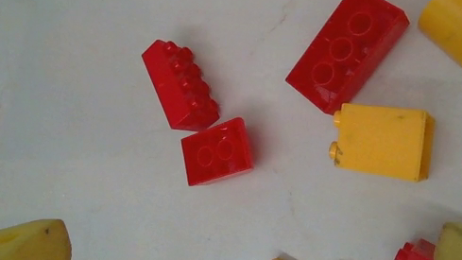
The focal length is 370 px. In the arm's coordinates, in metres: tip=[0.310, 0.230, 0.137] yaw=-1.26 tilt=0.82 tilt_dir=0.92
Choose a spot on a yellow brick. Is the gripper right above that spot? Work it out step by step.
Yellow brick: at (382, 141)
Where the gripper would land: (373, 204)
Offset right in the picture ≈ 0.013 m
Offset up in the picture ≈ 0.031 m
Picture right, in the arm's axes = (cos(yaw), sin(yaw)) = (cos(-1.26), sin(-1.26)) = (0.306, -0.952)
Picture up, in the arm's axes = (-sin(yaw), cos(yaw)) = (0.952, 0.306)
Move = offset right · picture right + offset up · picture up = 0.013 · (0.306, -0.952) + 0.031 · (0.952, 0.306) = (0.033, -0.003) m
Target = tip + move = (0.310, 0.230) + (0.033, -0.003) = (0.343, 0.227) m
Length of the move = √(0.033² + (-0.003)²) = 0.033 m
Lined up (within 0.02 m)? 0.033 ≥ 0.02, so no
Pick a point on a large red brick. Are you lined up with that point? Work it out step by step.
Large red brick: at (348, 48)
Where the gripper would land: (373, 204)
Offset right in the picture ≈ -0.004 m
Offset up in the picture ≈ 0.081 m
Picture right, in the arm's axes = (cos(yaw), sin(yaw)) = (cos(-1.26), sin(-1.26)) = (0.306, -0.952)
Picture up, in the arm's axes = (-sin(yaw), cos(yaw)) = (0.952, 0.306)
Move = offset right · picture right + offset up · picture up = -0.004 · (0.306, -0.952) + 0.081 · (0.952, 0.306) = (0.076, 0.029) m
Target = tip + move = (0.310, 0.230) + (0.076, 0.029) = (0.386, 0.259) m
Length of the move = √(0.076² + 0.029²) = 0.081 m
Lined up (within 0.02 m)? 0.081 ≥ 0.02, so no
